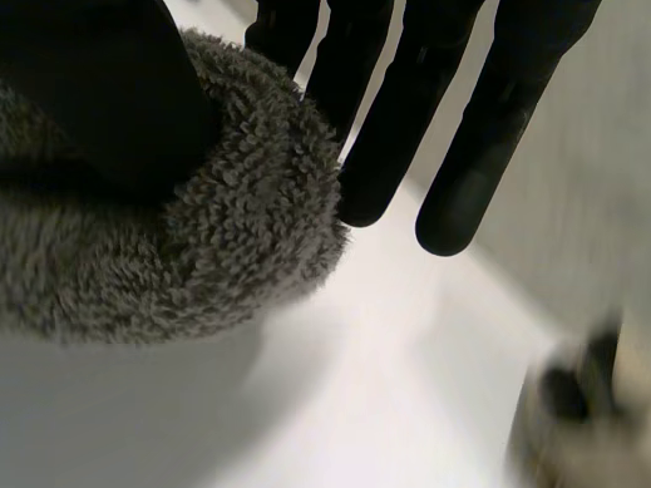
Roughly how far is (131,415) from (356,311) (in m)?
0.17

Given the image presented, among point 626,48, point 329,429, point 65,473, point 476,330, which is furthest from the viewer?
point 626,48

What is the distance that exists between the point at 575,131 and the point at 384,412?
0.50 meters

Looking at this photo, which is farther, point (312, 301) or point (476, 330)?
point (476, 330)

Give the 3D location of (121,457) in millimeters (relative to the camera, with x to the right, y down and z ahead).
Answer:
(-62, 65, 147)

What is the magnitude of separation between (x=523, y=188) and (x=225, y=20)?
0.46 metres

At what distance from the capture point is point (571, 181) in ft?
2.05

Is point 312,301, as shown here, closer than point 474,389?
Yes

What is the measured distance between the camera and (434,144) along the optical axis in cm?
67.9

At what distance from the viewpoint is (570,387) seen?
360 mm

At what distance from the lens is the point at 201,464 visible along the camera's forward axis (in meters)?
0.16

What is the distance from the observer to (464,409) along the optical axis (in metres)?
0.32

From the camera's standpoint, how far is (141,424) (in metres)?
0.16

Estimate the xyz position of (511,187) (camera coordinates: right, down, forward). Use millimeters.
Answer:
(238, -73, 653)

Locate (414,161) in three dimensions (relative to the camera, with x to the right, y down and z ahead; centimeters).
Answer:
(12.1, -11.4, 68.8)

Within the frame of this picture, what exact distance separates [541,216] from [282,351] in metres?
0.51

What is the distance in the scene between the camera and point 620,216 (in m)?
0.61

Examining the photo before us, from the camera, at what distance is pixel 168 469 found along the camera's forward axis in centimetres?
15.4

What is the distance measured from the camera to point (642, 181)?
59.8 centimetres

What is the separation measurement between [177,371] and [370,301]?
0.568 ft

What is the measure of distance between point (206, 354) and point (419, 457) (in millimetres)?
122

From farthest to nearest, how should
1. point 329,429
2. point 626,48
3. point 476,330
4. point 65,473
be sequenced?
point 626,48
point 476,330
point 329,429
point 65,473

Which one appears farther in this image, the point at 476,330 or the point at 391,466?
the point at 476,330
